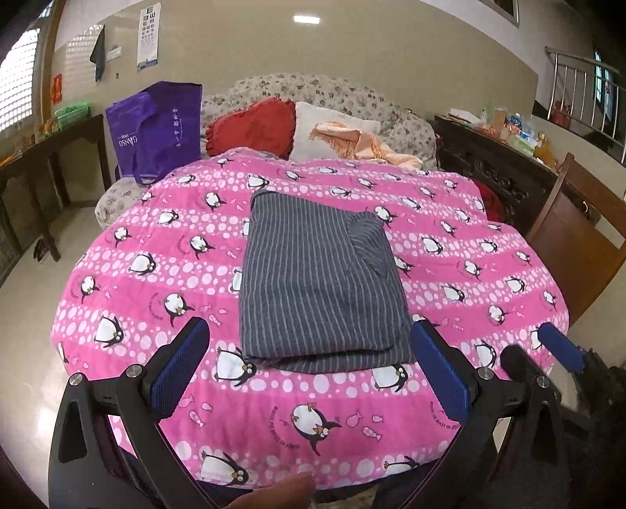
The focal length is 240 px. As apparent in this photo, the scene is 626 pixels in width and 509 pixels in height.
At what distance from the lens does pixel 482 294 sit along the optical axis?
403mm

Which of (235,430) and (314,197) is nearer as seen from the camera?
(235,430)

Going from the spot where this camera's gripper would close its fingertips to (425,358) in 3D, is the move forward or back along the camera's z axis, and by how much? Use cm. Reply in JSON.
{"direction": "back", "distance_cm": 4.0}

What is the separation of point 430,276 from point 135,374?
0.48 m

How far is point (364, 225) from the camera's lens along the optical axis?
1.276 feet

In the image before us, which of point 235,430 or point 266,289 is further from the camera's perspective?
point 266,289

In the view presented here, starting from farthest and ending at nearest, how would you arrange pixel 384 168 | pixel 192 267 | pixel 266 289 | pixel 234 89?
pixel 234 89, pixel 384 168, pixel 192 267, pixel 266 289

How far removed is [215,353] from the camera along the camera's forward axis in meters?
0.27

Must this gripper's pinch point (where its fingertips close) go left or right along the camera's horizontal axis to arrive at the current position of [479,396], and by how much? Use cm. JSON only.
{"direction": "right", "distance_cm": 5.6}

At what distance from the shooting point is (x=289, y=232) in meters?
0.39

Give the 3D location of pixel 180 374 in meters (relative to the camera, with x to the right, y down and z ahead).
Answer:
(-0.051, 0.047, 0.078)

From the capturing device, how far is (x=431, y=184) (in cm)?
67.9

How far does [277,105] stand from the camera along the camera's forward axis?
938 mm

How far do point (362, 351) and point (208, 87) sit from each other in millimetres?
1412

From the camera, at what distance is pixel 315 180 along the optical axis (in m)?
0.60

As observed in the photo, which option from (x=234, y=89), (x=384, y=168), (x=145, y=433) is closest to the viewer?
(x=145, y=433)

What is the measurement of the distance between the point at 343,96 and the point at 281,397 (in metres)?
1.22

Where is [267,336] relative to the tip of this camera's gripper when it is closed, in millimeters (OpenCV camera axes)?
(-45, 51, 116)

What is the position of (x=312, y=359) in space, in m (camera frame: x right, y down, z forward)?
(0.003, 0.119, 0.262)

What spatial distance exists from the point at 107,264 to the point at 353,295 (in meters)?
0.43

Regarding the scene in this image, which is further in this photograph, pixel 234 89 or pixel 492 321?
pixel 234 89

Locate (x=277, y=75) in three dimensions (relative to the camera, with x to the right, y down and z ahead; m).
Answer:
(-0.159, -0.900, 0.952)

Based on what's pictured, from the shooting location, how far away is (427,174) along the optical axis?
0.78m

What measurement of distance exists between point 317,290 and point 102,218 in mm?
791

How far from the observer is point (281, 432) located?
0.21 metres

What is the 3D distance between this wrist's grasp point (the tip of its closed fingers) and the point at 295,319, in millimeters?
135

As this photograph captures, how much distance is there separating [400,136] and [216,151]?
0.90m
